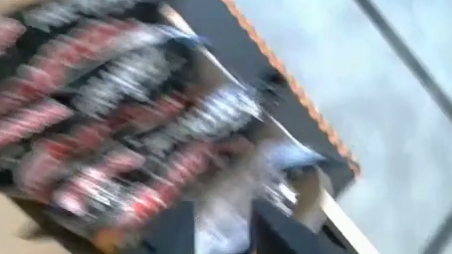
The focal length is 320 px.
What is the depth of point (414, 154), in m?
1.088
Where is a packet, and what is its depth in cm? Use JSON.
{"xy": [8, 63], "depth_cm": 13.5}
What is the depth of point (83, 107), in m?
0.143
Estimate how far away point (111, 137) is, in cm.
14.6
